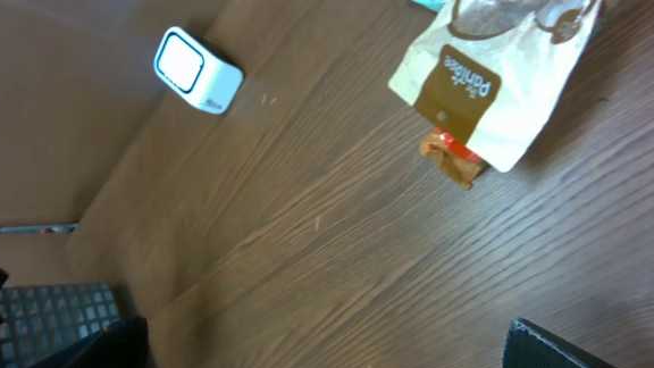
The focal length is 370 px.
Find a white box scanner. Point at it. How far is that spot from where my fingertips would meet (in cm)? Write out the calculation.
Where the fingertips would meet: pixel (322, 338), depth ≈ 9.5 cm
White box scanner: pixel (202, 77), depth ≈ 58.5 cm
Forward = object depth - fingertip depth = 58.5 - 9.5 = 49.0 cm
Right of the fingertips ≈ -19.3 cm
Down from the fingertips ≈ -23.4 cm
Straight-line distance = sqrt(forward^2 + right^2 + down^2) = sqrt(49.0^2 + (-19.3)^2 + (-23.4)^2) = 57.6 cm
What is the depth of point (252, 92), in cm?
60.3
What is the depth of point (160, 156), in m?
0.77
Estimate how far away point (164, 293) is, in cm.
75.6
